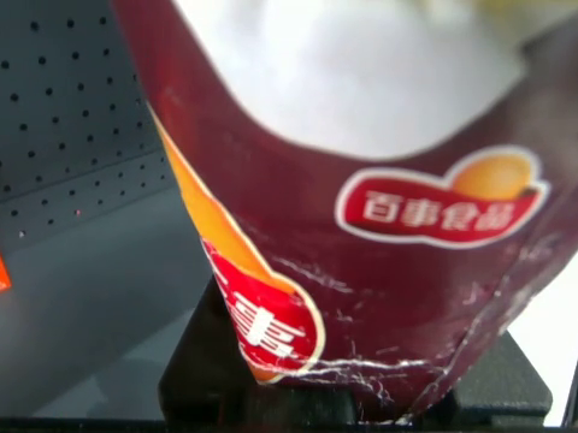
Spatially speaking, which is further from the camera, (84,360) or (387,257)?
(84,360)

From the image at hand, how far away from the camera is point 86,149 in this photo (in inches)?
13.87

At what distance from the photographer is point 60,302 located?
31.8cm

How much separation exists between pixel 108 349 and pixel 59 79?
0.209 m

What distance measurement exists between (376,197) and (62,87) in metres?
0.345

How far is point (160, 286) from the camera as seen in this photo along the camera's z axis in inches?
13.87

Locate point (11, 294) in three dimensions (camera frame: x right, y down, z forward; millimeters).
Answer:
(-217, 61, 313)

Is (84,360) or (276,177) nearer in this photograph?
(276,177)

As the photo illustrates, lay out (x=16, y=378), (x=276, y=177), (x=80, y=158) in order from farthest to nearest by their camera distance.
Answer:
(x=80, y=158) → (x=16, y=378) → (x=276, y=177)

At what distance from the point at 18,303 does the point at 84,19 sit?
8.71 inches

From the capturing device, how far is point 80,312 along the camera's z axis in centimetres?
31.6

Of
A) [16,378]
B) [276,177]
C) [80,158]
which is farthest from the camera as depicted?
[80,158]

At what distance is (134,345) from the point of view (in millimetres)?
305

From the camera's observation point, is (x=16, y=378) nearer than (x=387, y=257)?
No

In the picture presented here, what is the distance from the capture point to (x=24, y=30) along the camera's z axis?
27.2 centimetres

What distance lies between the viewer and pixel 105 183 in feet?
1.260

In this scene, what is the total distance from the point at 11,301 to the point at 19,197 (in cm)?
8.3

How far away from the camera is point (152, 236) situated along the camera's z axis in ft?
1.295

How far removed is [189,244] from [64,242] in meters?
0.111

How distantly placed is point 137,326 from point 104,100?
193 millimetres

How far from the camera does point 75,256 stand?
13.96 inches

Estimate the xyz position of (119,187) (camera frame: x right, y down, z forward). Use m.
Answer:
(-0.169, -0.029, 0.400)

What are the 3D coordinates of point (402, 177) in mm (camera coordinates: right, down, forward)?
(10, -4, 36)
